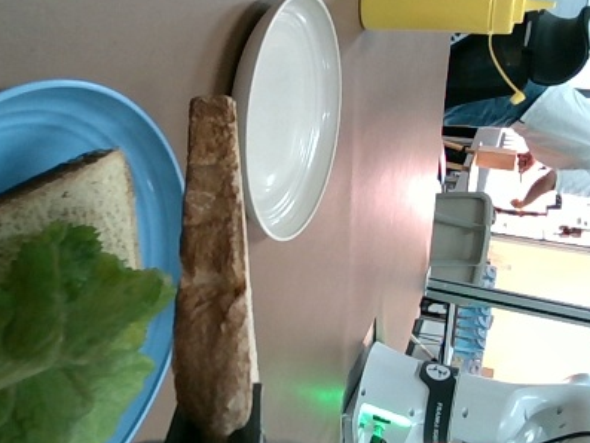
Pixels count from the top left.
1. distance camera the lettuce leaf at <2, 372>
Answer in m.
0.195
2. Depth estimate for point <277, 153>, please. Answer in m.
0.489
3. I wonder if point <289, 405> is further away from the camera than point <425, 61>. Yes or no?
No.
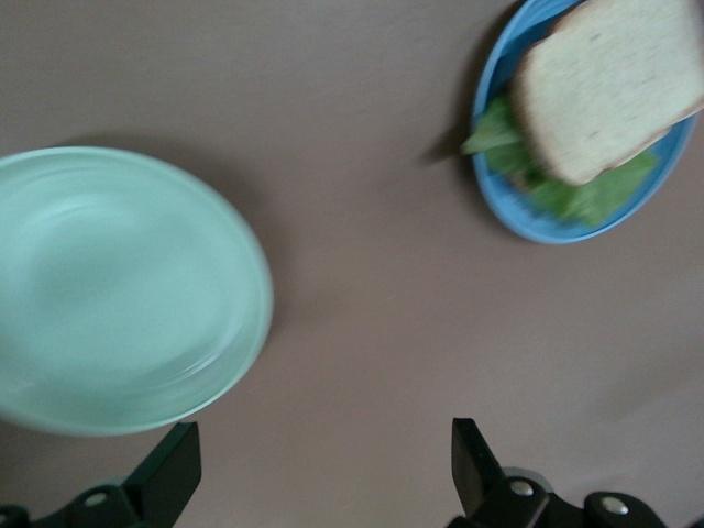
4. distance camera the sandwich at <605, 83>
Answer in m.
0.274
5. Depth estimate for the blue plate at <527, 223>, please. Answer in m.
0.342
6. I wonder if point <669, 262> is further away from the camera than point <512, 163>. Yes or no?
Yes.
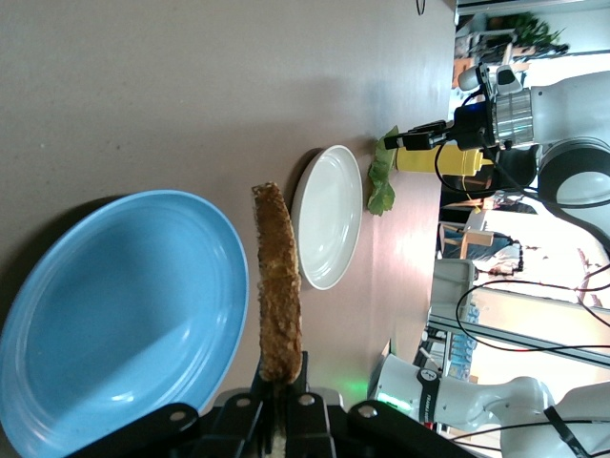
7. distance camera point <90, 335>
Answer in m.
0.237
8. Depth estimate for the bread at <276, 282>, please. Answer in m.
0.135
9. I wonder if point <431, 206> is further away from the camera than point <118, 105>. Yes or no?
Yes.
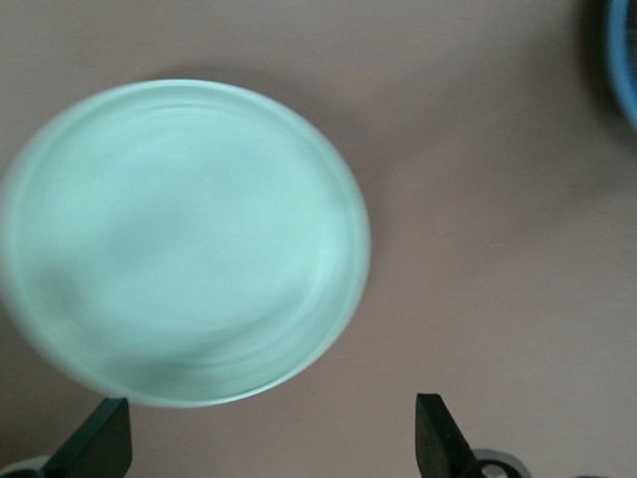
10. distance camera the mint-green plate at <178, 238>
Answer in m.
0.282
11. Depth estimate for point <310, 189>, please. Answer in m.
0.281
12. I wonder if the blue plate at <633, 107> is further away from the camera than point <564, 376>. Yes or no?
No.
